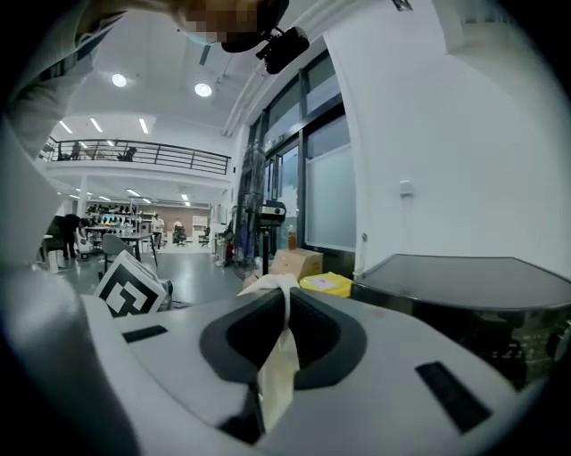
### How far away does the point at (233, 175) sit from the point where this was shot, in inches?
About 165.9 in

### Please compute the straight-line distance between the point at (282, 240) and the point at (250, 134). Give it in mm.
About 3920 mm

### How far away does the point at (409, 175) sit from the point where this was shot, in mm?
About 684 mm

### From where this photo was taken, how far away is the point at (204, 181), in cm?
About 421.7 cm

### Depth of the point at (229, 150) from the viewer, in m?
About 4.692 m

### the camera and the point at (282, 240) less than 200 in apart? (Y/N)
Y

